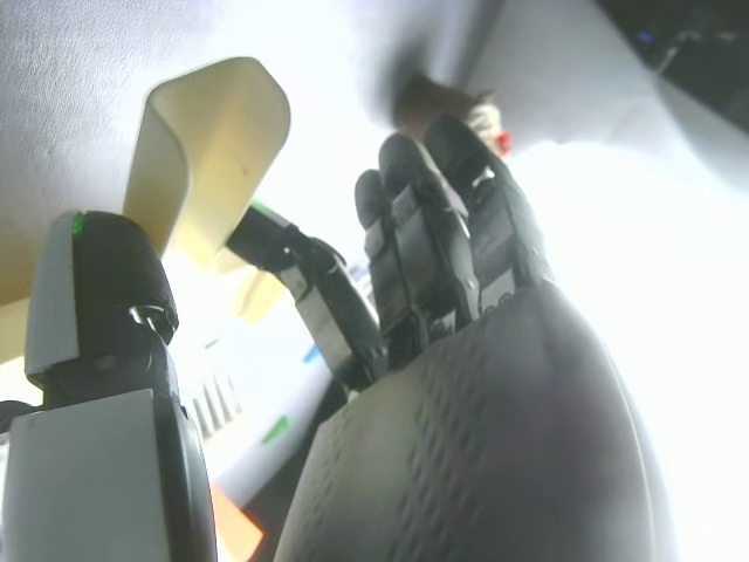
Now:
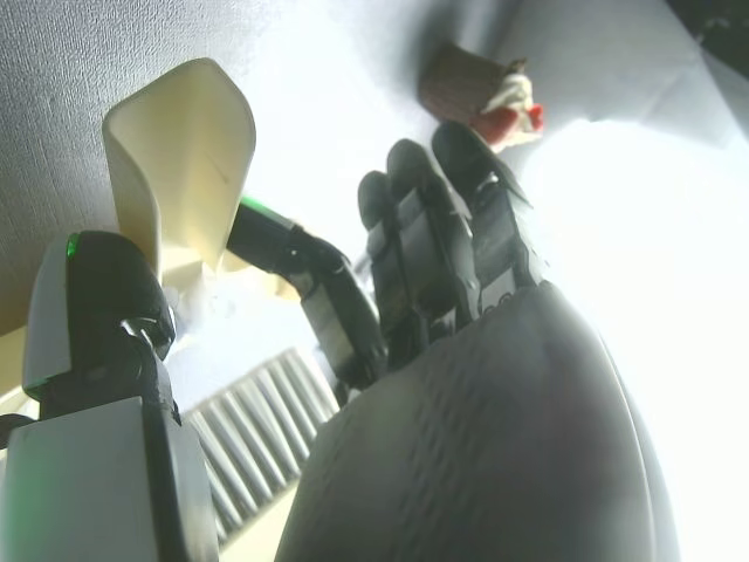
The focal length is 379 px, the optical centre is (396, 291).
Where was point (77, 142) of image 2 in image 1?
[72, 184]
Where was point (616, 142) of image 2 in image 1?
[580, 163]
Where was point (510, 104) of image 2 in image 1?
[479, 132]
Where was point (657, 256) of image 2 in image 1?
[624, 268]
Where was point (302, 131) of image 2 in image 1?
[283, 162]
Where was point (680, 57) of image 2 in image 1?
[635, 85]
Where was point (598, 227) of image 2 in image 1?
[569, 241]
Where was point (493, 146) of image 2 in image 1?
hidden
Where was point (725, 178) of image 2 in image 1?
[681, 195]
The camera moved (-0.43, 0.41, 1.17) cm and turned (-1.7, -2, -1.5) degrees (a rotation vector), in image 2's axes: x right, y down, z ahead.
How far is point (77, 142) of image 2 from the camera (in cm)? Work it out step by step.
Match in image 1: (72, 184)
Lens distortion: small
With the camera's turn undone = (72, 184) rotated by (1.7, 2, 1.5) degrees = (94, 167)
Disparity in y = 167 - 142 = 25 px
Pixels from centre = 167 - 291 = -124 px
Depth = (focal length × move down - pixels from centre × move ahead) / disparity = (379 × 0.41 - (-124) × 1.17) / 25 = (155.39 - (-145.08)) / 25 = 300.47 / 25 = 12.0 cm
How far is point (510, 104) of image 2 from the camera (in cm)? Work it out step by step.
Match in image 1: (479, 132)
Lens distortion: small
With the camera's turn undone = (479, 132) rotated by (1.7, 2, 1.5) degrees = (499, 120)
Disparity in y = 120 - 104 = 16 px
Pixels from centre = 120 - 291 = -171 px
Depth = (focal length × move down - pixels from centre × move ahead) / disparity = (379 × 0.41 - (-171) × 1.17) / 16 = (155.39 - (-200.07)) / 16 = 355.46 / 16 = 22.2 cm
